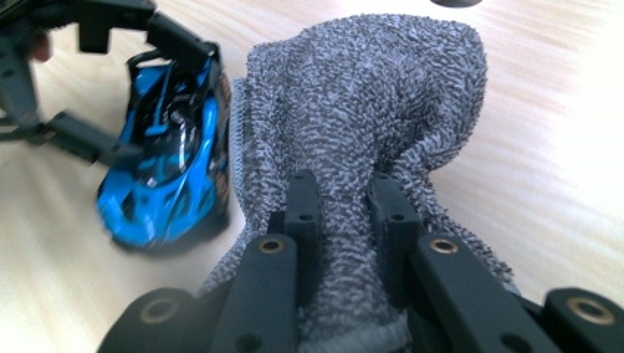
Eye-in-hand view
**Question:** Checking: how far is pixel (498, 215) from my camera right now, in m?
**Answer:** 0.165 metres

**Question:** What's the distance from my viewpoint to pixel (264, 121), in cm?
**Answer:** 10.3 centimetres

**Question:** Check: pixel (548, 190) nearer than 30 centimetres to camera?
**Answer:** yep

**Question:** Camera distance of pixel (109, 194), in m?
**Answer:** 0.172 metres

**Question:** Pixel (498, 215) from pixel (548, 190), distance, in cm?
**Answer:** 3.2 centimetres

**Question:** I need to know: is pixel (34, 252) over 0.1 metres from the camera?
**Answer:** yep

